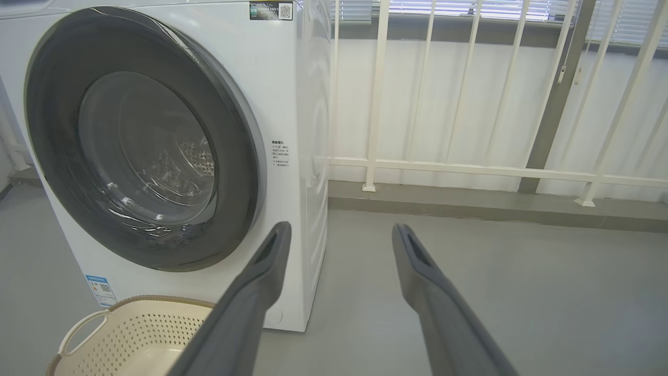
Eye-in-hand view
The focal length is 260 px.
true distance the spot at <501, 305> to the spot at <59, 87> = 111.9 cm
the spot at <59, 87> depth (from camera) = 42.8 cm
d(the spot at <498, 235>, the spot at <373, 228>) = 51.6 cm
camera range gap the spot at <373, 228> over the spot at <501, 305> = 40.7 cm
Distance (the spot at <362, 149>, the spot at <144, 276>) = 99.4 cm
